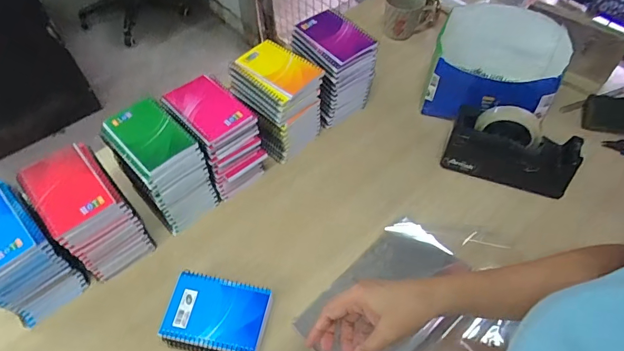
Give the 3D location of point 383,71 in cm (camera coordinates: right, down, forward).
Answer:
(16.8, -24.5, 98.5)

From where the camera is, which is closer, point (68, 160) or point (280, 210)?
point (68, 160)

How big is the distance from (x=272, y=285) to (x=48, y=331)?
340 mm

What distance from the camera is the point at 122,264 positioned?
641mm

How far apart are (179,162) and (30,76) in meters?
1.975

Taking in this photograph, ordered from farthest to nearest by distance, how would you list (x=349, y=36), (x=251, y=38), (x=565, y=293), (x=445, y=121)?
(x=251, y=38), (x=445, y=121), (x=349, y=36), (x=565, y=293)

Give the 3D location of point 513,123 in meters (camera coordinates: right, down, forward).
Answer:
(0.332, -0.085, 0.696)

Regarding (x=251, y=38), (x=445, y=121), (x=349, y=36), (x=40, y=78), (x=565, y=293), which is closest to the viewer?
(x=565, y=293)

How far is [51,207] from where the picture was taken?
0.534m

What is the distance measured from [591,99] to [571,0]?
1.528 ft

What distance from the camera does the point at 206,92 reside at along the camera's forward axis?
0.680 m

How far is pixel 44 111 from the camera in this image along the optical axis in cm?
223.4

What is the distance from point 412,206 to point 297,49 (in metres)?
0.365

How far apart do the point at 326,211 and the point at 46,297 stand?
1.495ft

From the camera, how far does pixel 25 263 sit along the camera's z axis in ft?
1.692

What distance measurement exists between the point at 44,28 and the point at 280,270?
1957mm

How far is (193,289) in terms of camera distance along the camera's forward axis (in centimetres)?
57.7

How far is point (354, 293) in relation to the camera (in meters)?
0.433

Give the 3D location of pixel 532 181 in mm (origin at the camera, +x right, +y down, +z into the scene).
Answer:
(389, 10, 745)

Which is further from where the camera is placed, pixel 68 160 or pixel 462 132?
pixel 462 132

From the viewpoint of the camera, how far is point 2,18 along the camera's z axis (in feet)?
5.981

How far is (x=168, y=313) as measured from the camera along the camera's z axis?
0.559 meters

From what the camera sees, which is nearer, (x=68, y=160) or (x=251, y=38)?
(x=68, y=160)
